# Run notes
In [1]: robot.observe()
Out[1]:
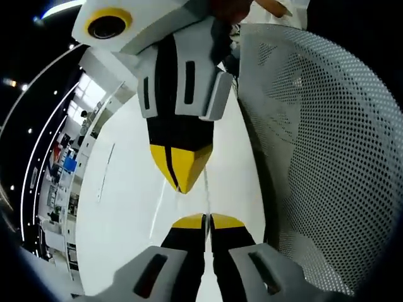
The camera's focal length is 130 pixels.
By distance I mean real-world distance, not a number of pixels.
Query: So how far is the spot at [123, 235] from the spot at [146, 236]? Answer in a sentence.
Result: It's about 10.6 cm.
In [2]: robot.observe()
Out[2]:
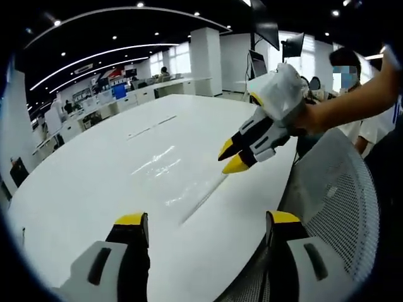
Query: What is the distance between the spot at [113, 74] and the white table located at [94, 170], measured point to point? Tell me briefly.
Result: Roughly 736.9 cm.
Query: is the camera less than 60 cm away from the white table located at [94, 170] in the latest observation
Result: yes
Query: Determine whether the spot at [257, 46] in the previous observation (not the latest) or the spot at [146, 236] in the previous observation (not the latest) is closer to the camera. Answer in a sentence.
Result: That would be the spot at [257, 46] in the previous observation (not the latest).
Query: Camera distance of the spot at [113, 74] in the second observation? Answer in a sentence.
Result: The camera is 495.6 cm from the spot at [113, 74] in the second observation.
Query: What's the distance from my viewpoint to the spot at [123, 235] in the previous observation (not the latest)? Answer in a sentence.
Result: It's roughly 25.9 cm from the lens.
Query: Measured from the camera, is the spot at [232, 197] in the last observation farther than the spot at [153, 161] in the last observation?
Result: no
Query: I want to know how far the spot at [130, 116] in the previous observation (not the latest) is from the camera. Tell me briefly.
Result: Estimated at 62.1 cm.
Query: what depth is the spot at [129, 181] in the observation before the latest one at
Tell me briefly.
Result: 34.4 cm from the camera.
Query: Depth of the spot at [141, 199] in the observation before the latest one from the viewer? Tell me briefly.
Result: 28.4 cm, roughly.
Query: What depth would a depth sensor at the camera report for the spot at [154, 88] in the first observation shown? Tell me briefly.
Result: Roughly 8.9 cm.
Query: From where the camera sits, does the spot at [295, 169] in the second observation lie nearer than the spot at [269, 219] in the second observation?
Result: no
